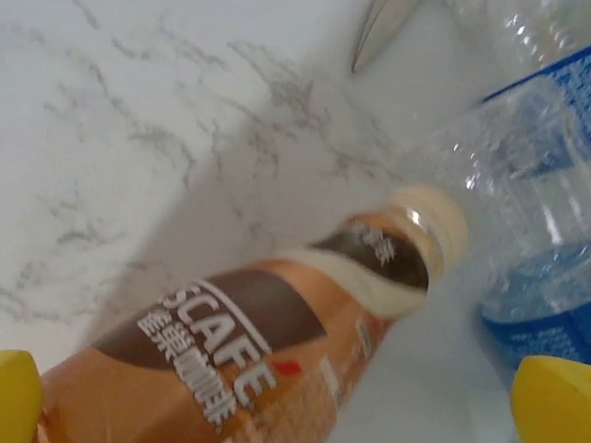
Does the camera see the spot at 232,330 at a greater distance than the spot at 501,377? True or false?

false

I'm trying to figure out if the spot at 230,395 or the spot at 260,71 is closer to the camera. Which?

the spot at 230,395

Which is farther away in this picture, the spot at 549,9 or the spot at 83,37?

the spot at 549,9

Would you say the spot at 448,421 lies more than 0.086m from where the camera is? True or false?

true

